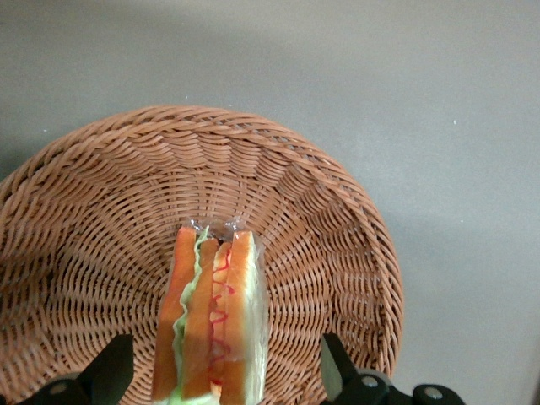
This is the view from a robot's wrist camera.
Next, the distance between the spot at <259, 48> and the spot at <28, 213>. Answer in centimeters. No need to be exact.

about 19 cm

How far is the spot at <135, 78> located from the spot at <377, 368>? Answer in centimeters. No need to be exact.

about 27 cm

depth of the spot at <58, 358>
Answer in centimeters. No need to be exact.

about 24 cm

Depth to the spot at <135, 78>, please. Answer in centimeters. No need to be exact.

about 24 cm

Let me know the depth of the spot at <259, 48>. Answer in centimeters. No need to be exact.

about 25 cm

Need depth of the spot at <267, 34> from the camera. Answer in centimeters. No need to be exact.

about 25 cm

